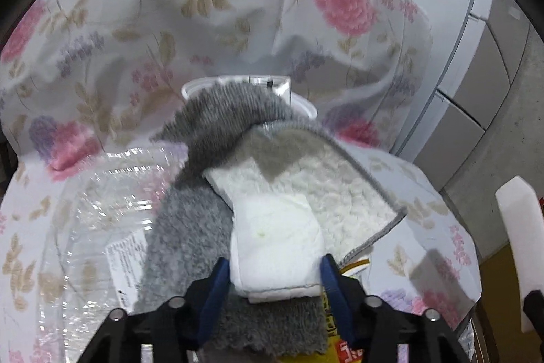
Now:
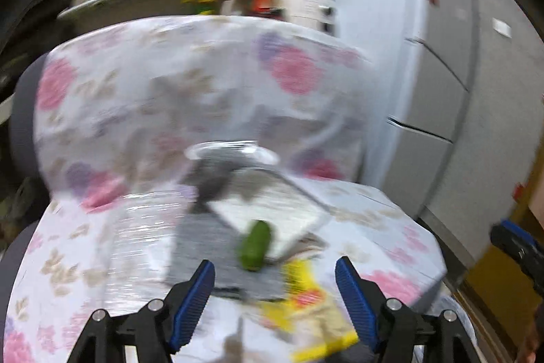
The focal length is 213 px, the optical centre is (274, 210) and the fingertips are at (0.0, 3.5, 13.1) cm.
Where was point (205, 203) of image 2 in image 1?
[203, 171]
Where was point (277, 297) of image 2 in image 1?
[311, 350]
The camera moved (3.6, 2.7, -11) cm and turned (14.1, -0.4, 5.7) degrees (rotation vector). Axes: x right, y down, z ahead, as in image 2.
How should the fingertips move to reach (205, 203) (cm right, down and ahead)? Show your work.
Same point in image 1: (203, 171)
Lens distortion: small
Without the rotation = (203, 171) rotated by (-14.1, 0.4, -5.7) degrees = (204, 231)
Disparity in y = 231 - 203 = 28 px
Pixels from centre = 231 - 210 = 21 px
Depth = (focal length × move down - pixels from centre × move ahead) / disparity = (213 × 2.7 - 21 × (-11)) / 28 = (575.1 - (-231)) / 28 = 806.1 / 28 = 28.8 cm
Right of the camera ≈ -9.8 cm
Down from the camera ≈ -1.0 cm
Offset = (right, down, depth) - fingertips = (-9.8, -1.0, 28.8) - (0.0, 3.5, 13.1) = (-9.8, -4.5, 15.7) cm
Is that point where the fingertips would close? no
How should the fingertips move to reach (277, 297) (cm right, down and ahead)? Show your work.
Same point in image 1: (311, 350)
Lens distortion: too large to triangulate
Depth by eye ≈ 20.4 cm
Right of the camera ≈ 0.3 cm
Down from the camera ≈ 8.9 cm
Offset = (right, down, depth) - fingertips = (0.3, 8.9, 20.4) - (0.0, 3.5, 13.1) = (0.3, 5.4, 7.3) cm
Is that point where the fingertips would close? no
